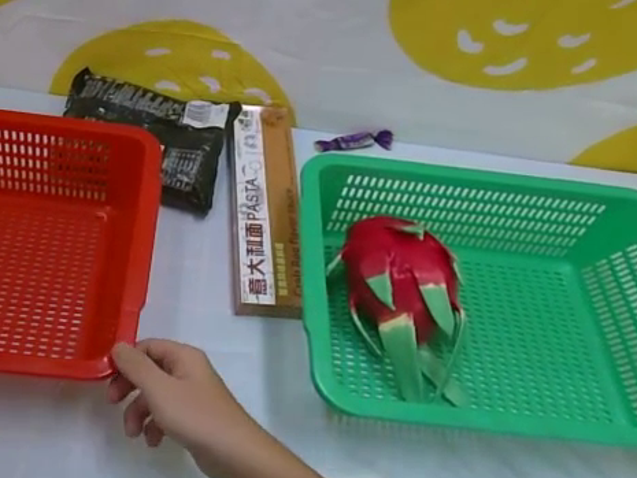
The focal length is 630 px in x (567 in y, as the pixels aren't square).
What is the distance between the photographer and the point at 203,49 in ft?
2.23

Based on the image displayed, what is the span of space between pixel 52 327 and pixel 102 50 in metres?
0.35

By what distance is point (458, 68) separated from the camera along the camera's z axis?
2.309 ft

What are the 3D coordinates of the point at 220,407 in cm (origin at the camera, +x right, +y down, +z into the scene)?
(-6.1, 11.7, 40.3)

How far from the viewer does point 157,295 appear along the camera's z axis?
23.52 inches

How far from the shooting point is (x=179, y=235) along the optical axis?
64.2 centimetres

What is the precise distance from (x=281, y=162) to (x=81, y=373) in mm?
342

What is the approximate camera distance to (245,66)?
27.43 inches

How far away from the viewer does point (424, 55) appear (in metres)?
0.69

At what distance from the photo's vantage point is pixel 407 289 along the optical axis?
1.881 feet

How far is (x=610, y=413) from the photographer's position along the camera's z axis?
0.66m

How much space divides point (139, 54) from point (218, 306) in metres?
0.33

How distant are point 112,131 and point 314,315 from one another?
0.846 feet

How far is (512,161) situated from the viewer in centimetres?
83.5

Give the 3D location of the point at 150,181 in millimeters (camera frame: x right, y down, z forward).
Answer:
(-144, -55, 537)

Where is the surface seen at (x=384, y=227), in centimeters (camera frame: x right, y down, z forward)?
(5.7, -1.2, 60.1)

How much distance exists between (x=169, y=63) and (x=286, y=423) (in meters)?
0.44

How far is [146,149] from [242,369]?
0.775 feet
